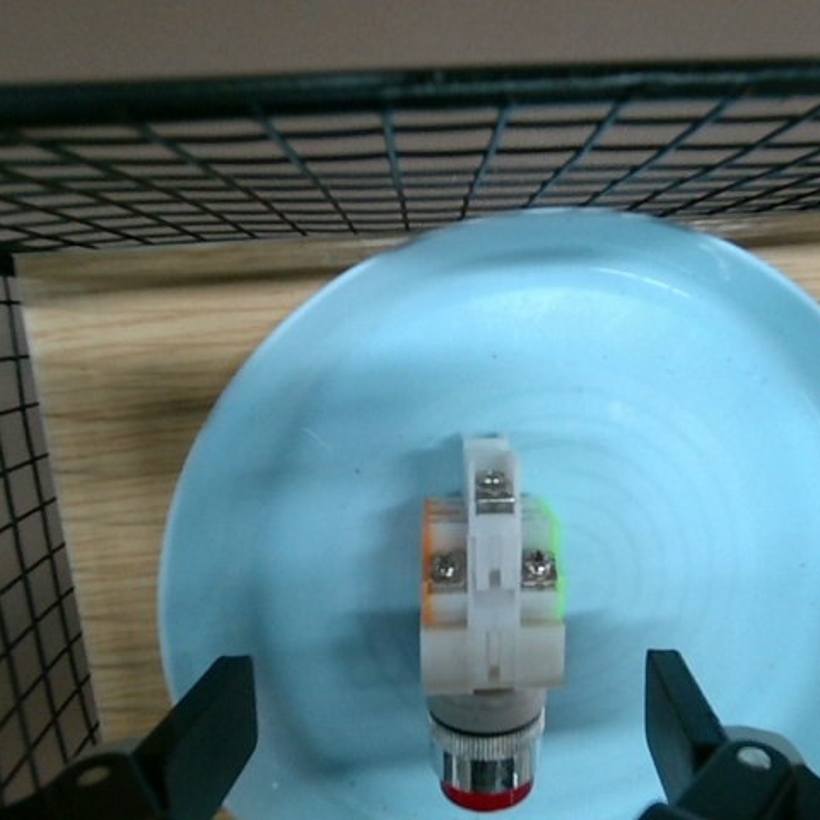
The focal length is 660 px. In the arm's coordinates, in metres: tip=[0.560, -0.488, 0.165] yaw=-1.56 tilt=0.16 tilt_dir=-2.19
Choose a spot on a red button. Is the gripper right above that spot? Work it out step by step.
Red button: pixel (486, 590)
Going straight down, the gripper lands at: (454, 667)
Offset right in the picture ~ 0.005 m
Offset up in the picture ~ 0.031 m
Picture right, in the arm's axes = (cos(yaw), sin(yaw)) = (cos(-1.56), sin(-1.56)) = (0.011, -1.000)
Picture up, in the arm's axes = (-sin(yaw), cos(yaw)) = (1.000, 0.011)
Move = offset right * picture right + offset up * picture up = 0.005 * (0.011, -1.000) + 0.031 * (1.000, 0.011) = (0.031, -0.005) m
New position = tip + move = (0.560, -0.488) + (0.031, -0.005) = (0.591, -0.493) m
Distance to move = sqrt(0.031**2 + (-0.005)**2) = 0.031 m
Lined up (within 0.02 m)? 0.031 >= 0.02, so no
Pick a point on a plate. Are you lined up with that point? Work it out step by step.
Plate: pixel (745, 446)
Going straight down, the gripper lands at: (454, 667)
Offset right in the picture ~ 0.079 m
Offset up in the picture ~ 0.050 m
Picture right, in the arm's axes = (cos(yaw), sin(yaw)) = (cos(-1.56), sin(-1.56)) = (0.011, -1.000)
Picture up, in the arm's axes = (-sin(yaw), cos(yaw)) = (1.000, 0.011)
Move = offset right * picture right + offset up * picture up = 0.079 * (0.011, -1.000) + 0.050 * (1.000, 0.011) = (0.051, -0.078) m
New position = tip + move = (0.560, -0.488) + (0.051, -0.078) = (0.611, -0.566) m
Distance to move = sqrt(0.051**2 + (-0.078)**2) = 0.093 m
Lined up (within 0.02 m)? 0.093 >= 0.02, so no
